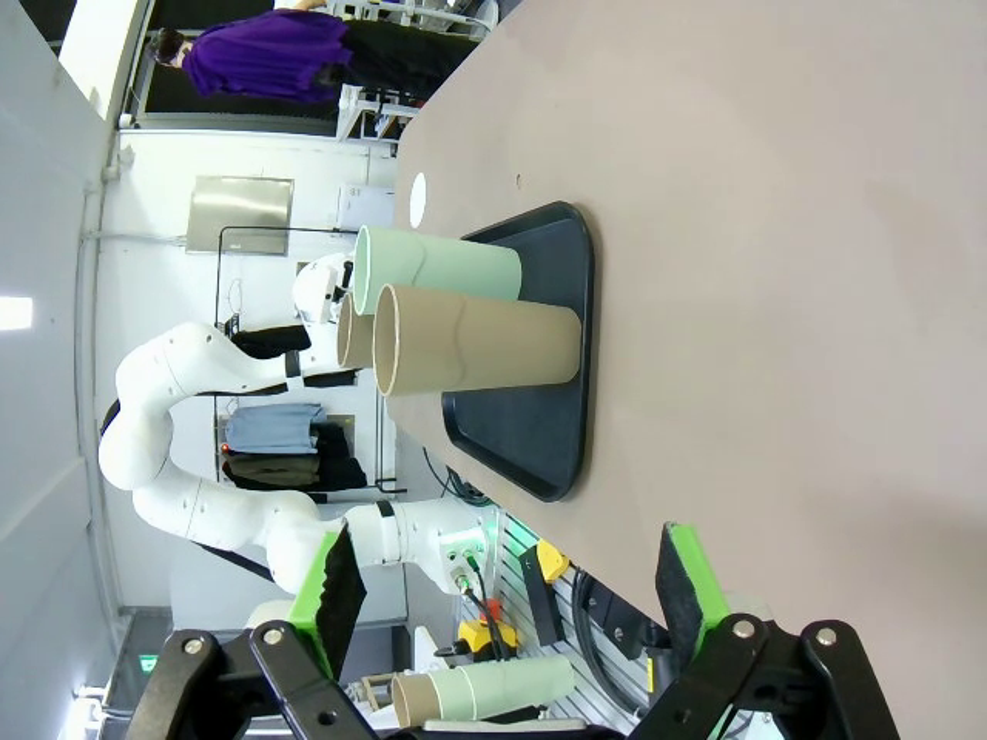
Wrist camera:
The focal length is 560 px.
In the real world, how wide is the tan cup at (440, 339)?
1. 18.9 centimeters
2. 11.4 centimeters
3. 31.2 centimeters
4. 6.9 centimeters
4
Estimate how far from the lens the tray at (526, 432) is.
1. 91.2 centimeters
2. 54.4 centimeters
2
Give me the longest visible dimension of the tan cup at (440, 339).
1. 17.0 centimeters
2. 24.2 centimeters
1
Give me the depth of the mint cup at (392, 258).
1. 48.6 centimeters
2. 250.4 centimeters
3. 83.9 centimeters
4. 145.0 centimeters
1
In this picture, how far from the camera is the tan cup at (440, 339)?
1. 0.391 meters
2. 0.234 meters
1
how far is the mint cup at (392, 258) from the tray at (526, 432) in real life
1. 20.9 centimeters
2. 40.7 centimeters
1
